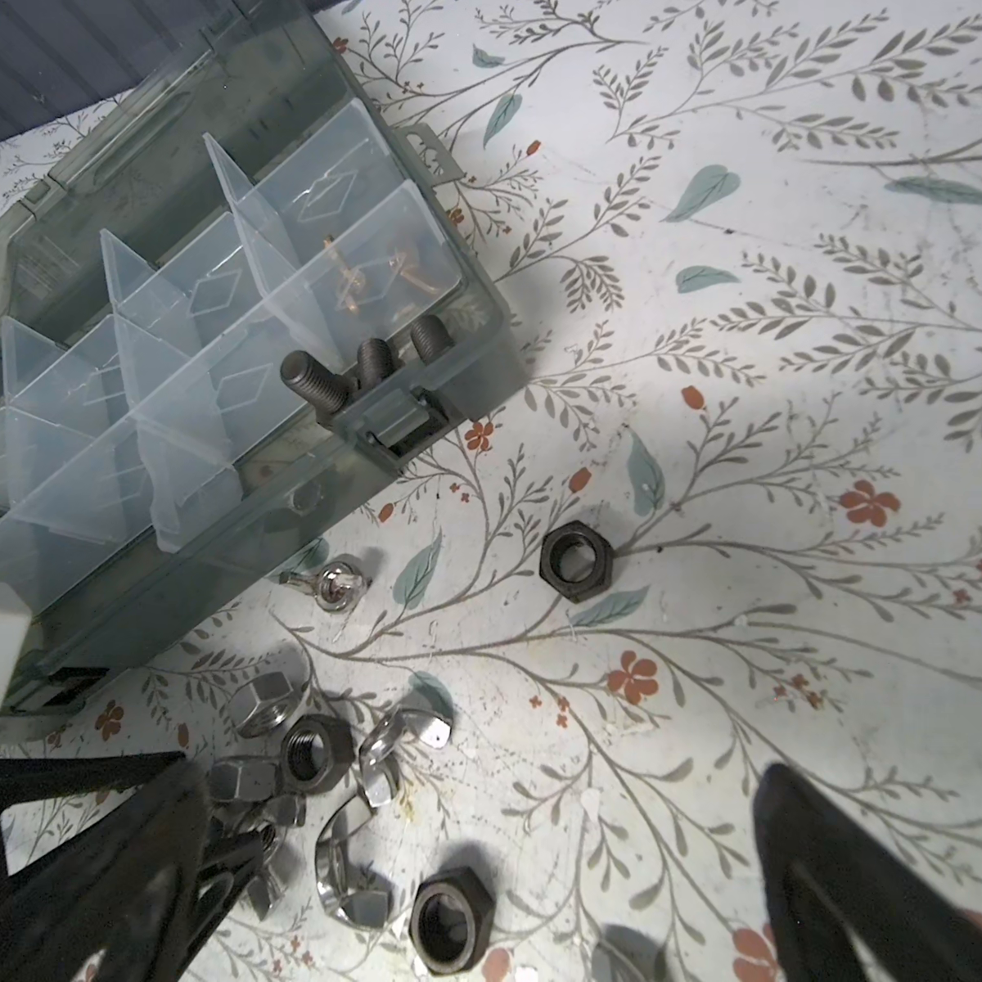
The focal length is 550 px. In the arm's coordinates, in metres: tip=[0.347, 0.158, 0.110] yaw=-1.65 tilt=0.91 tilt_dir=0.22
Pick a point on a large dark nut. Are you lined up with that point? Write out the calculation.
Large dark nut: at (452, 908)
Going straight down, the gripper lands at: (595, 765)
Offset right in the image ≈ -0.049 m
Offset up in the image ≈ -0.042 m
Image right, in the arm's axes = (cos(yaw), sin(yaw)) = (cos(-1.65), sin(-1.65)) = (-0.079, -0.997)
Image up, in the arm's axes = (-sin(yaw), cos(yaw)) = (0.997, -0.079)
Move = offset right · image right + offset up · image up = -0.049 · (-0.079, -0.997) + (-0.042) · (0.997, -0.079) = (-0.038, 0.052) m
New position = tip + move = (0.347, 0.158) + (-0.038, 0.052) = (0.309, 0.210) m
Distance to move = √((-0.038)² + 0.052²) = 0.064 m
Lined up (within 0.02 m)? 0.064 ≥ 0.02, so no
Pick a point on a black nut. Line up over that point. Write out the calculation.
Black nut: at (572, 540)
Going straight down, the gripper lands at: (595, 765)
Offset right in the image ≈ -0.001 m
Offset up in the image ≈ 0.068 m
Image right, in the arm's axes = (cos(yaw), sin(yaw)) = (cos(-1.65), sin(-1.65)) = (-0.079, -0.997)
Image up, in the arm's axes = (-sin(yaw), cos(yaw)) = (0.997, -0.079)
Move = offset right · image right + offset up · image up = -0.001 · (-0.079, -0.997) + 0.068 · (0.997, -0.079) = (0.068, -0.004) m
New position = tip + move = (0.347, 0.158) + (0.068, -0.004) = (0.415, 0.154) m
Distance to move = √(0.068² + (-0.004)²) = 0.068 m
Lined up before moving (within 0.02 m)? 0.068 ≥ 0.02, so no
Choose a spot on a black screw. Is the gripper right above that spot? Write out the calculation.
Black screw: at (310, 380)
Going straight down, the gripper lands at: (595, 765)
Offset right in the image ≈ -0.102 m
Offset up in the image ≈ 0.134 m
Image right, in the arm's axes = (cos(yaw), sin(yaw)) = (cos(-1.65), sin(-1.65)) = (-0.079, -0.997)
Image up, in the arm's axes = (-sin(yaw), cos(yaw)) = (0.997, -0.079)
Move = offset right · image right + offset up · image up = -0.102 · (-0.079, -0.997) + 0.134 · (0.997, -0.079) = (0.142, 0.091) m
New position = tip + move = (0.347, 0.158) + (0.142, 0.091) = (0.489, 0.249) m
Distance to move = √(0.142² + 0.091²) = 0.169 m
Lined up (within 0.02 m)? 0.169 ≥ 0.02, so no
